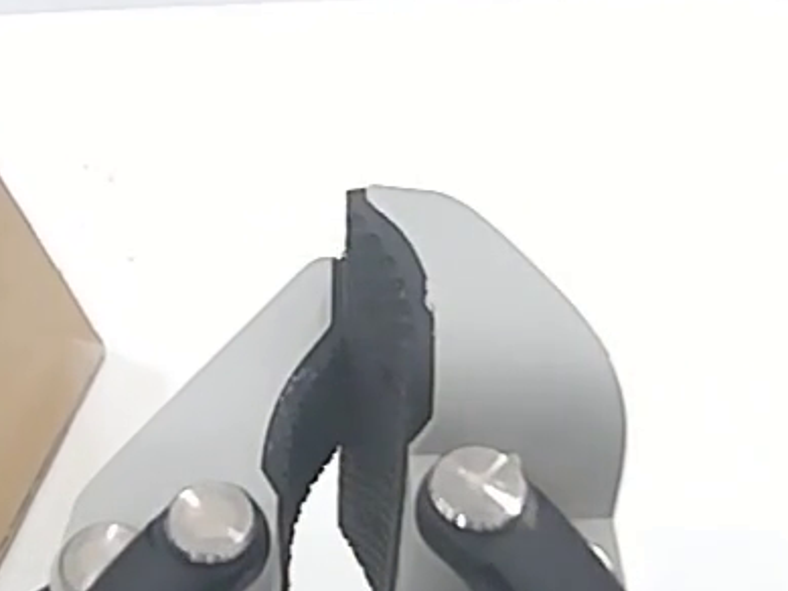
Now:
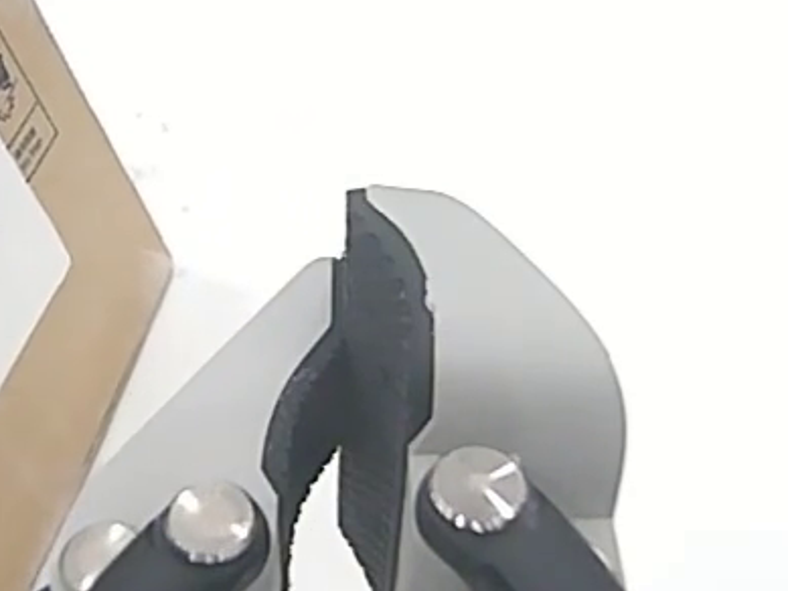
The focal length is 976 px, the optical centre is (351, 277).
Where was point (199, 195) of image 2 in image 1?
[143, 246]
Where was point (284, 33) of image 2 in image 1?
[227, 87]
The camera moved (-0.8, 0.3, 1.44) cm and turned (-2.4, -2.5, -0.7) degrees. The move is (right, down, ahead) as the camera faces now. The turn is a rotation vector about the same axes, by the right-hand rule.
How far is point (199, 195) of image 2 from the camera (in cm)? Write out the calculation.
Match in image 1: (143, 246)
Lens distortion: small
Without the rotation = (143, 246) rotated by (2.4, 2.5, 0.7) degrees = (187, 203)
Shift in x = 187 - 199 = -12 px
Pixels from centre = 187 - 351 = -164 px
Depth = (focal length * move right - pixels from centre * move ahead) / shift = (976 * (-0.8) - (-164) * 1.44) / (-12) = (-780.8 - (-236.16)) / (-12) = -544.64 / (-12) = 45.4 cm
